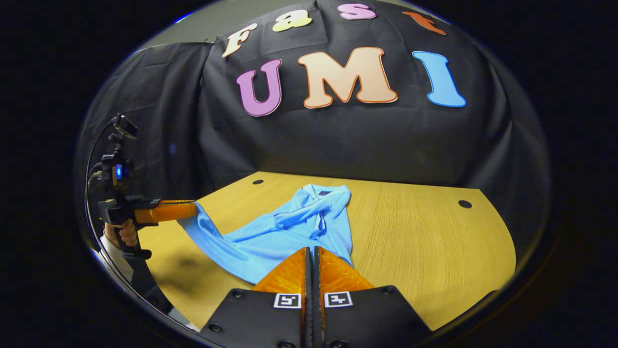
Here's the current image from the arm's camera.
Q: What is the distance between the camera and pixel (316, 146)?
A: 65.0 centimeters
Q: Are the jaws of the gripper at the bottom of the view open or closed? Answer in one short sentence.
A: The jaws are closed together.
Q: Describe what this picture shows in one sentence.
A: A fisheye view shows a light blue shirt lying on a wooden table, with a gripper in the foreground, another gripper holding the shirt at the left, and colourful letters reading "Fast UMI" on a black cloth backdrop.
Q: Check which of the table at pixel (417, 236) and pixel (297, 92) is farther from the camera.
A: pixel (297, 92)
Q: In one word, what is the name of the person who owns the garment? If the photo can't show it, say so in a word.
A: Unknown
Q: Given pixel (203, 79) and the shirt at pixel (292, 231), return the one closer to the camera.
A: the shirt at pixel (292, 231)
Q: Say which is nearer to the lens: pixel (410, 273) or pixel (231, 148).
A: pixel (410, 273)
